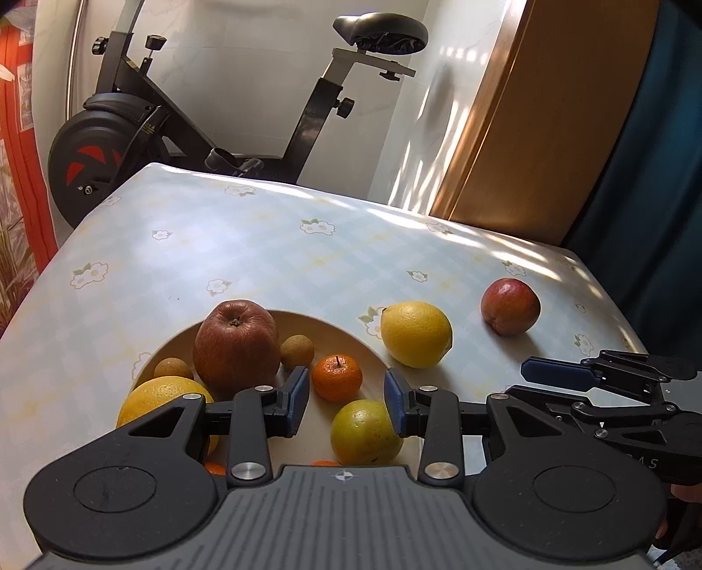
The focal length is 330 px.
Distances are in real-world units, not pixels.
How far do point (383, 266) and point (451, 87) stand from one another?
0.491m

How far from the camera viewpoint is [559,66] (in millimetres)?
353

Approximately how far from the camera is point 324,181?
1134 mm

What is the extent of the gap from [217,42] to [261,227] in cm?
84.4

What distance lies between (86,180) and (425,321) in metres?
1.005

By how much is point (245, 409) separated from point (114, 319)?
225mm

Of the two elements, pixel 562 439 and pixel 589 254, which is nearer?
pixel 562 439

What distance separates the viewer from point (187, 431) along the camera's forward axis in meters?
0.073

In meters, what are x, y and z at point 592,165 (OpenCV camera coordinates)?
(0.504, -0.267, 0.485)

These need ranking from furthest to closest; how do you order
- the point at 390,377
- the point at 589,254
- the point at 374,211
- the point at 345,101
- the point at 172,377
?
1. the point at 345,101
2. the point at 589,254
3. the point at 374,211
4. the point at 172,377
5. the point at 390,377

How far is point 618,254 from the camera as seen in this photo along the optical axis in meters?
0.529

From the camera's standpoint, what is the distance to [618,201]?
50.2 cm

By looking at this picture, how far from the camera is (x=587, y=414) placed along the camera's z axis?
0.127m

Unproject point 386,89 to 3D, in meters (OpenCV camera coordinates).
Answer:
(0.134, -0.678, 0.910)

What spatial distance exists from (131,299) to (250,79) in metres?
0.913

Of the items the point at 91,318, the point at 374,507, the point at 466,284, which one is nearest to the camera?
the point at 374,507

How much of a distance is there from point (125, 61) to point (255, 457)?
0.934 meters

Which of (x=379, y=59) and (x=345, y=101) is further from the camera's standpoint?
(x=345, y=101)

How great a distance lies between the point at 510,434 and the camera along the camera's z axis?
0.069 m

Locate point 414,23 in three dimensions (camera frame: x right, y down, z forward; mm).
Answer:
(143, -565, 487)

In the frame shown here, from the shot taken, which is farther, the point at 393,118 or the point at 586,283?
the point at 393,118

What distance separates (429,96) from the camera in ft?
2.263

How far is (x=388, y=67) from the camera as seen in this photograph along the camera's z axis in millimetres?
631
